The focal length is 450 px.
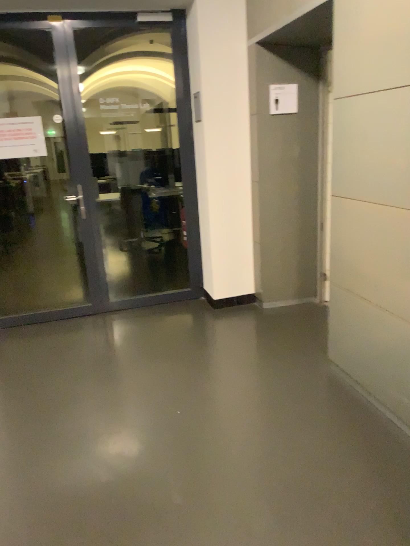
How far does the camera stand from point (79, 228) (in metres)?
3.87

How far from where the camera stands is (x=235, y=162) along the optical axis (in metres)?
3.70

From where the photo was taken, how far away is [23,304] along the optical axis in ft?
13.5

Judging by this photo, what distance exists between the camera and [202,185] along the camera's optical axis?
369cm

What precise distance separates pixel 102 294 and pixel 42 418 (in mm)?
1641

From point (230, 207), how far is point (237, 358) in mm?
1355

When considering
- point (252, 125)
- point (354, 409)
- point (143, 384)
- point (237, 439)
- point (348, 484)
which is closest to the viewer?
point (348, 484)

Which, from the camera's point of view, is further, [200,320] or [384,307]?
[200,320]

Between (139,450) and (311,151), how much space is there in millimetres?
2591

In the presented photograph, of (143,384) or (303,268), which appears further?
(303,268)

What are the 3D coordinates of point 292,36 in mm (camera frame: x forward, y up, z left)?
(3139, 1606, -615)

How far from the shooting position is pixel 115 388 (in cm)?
275

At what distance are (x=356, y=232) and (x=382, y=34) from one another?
0.91 meters

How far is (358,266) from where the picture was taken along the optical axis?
235 centimetres

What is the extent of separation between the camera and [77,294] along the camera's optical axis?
14.2 feet

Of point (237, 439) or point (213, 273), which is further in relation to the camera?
point (213, 273)

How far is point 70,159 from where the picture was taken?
369 centimetres

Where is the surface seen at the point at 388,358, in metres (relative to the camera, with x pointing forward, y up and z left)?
(2.19, -0.44, -0.89)

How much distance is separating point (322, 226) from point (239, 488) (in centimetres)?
236

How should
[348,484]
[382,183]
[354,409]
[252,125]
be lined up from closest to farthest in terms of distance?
1. [348,484]
2. [382,183]
3. [354,409]
4. [252,125]

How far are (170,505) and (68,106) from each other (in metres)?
3.00

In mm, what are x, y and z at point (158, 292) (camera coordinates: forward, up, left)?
(4246, -237, 433)

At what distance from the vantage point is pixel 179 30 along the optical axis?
3.68 meters
